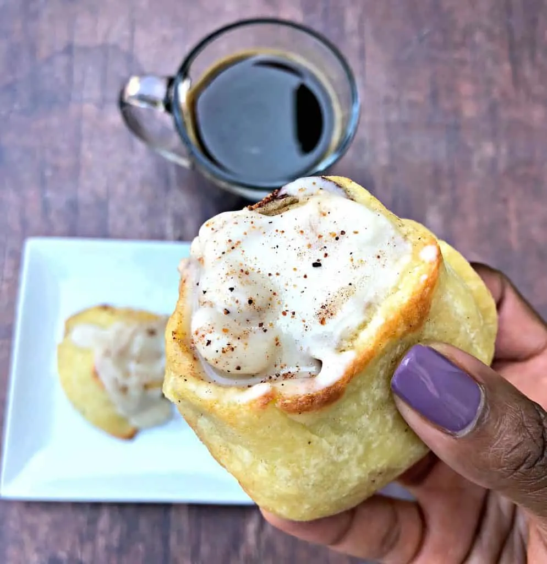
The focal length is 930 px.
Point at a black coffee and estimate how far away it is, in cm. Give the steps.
Position in the image: (263, 118)
Endpoints: (190, 103), (333, 133)
Apparent size = sqrt((333 - 190)**2 + (133 - 103)**2) = 146 px
Actual size ~ 7.0 cm
Distance = focal length * actual size / apparent size = 930 * 7.0 / 146 = 44.6 cm
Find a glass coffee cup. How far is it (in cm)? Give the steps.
Position in the image: (251, 107)
Endpoints: (124, 118), (357, 96)
Apparent size = sqrt((357 - 124)**2 + (118 - 96)**2) = 234 px
Actual size ~ 11.2 cm
Distance = focal length * actual size / apparent size = 930 * 11.2 / 234 = 44.5 cm
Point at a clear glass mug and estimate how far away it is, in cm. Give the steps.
Position in the image: (206, 60)
Endpoints: (124, 121), (351, 70)
Apparent size = sqrt((351 - 124)**2 + (121 - 70)**2) = 233 px
Actual size ~ 11.1 cm
Distance = focal length * actual size / apparent size = 930 * 11.1 / 233 = 44.3 cm
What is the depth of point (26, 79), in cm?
48.3
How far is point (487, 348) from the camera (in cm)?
33.4
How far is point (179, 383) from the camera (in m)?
0.295
